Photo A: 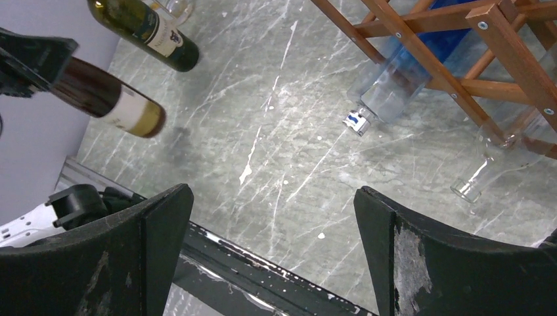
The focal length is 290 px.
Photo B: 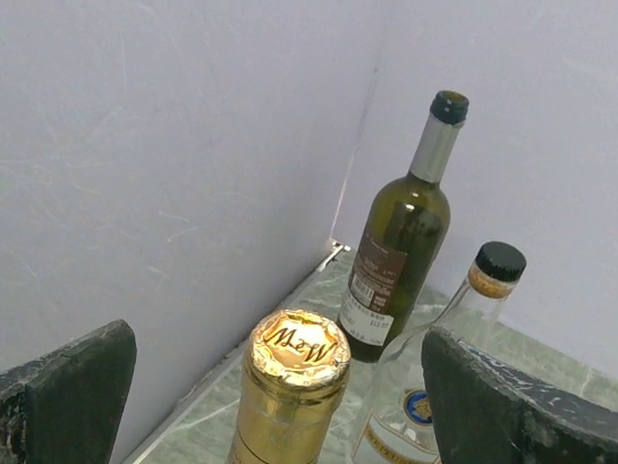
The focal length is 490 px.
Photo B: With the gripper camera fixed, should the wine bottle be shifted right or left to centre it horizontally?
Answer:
left
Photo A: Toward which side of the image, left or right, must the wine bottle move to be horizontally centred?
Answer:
right
